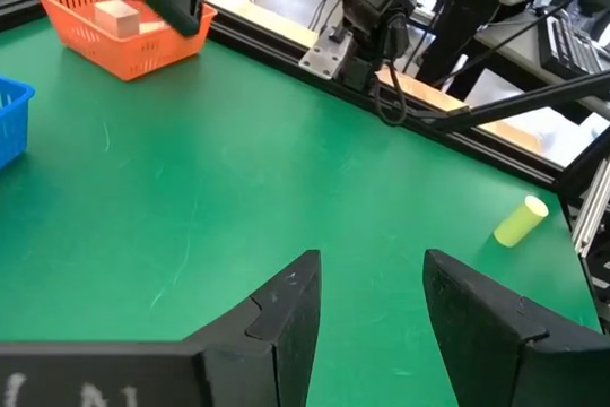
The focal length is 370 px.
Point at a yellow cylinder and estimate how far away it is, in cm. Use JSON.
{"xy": [530, 214], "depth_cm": 40.7}
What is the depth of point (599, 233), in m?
0.59
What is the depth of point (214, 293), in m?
0.28
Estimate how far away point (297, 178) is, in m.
0.39
